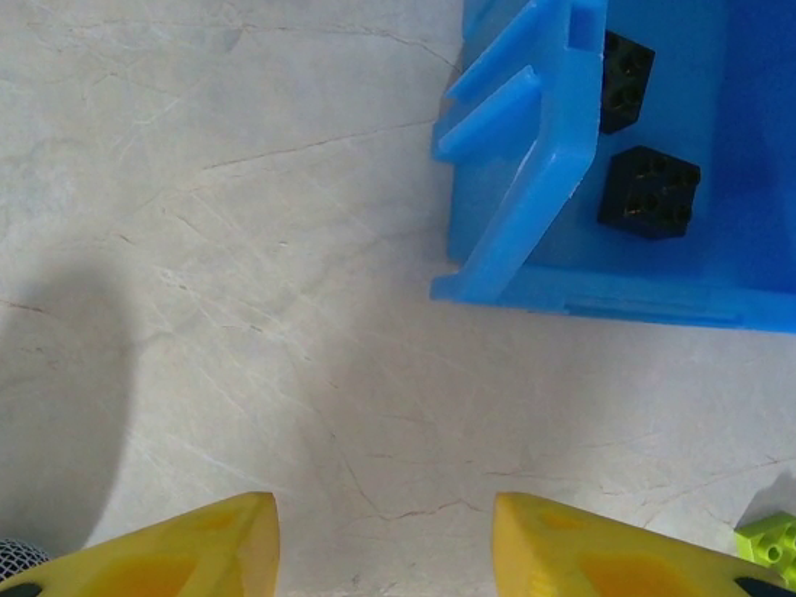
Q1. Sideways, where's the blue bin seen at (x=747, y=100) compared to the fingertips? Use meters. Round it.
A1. right 0.16 m

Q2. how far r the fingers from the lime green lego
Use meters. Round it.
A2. 0.27 m

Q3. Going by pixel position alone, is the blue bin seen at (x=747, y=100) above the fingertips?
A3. yes

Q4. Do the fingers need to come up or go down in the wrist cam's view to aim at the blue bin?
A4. up

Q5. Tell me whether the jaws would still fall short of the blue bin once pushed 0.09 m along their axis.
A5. yes

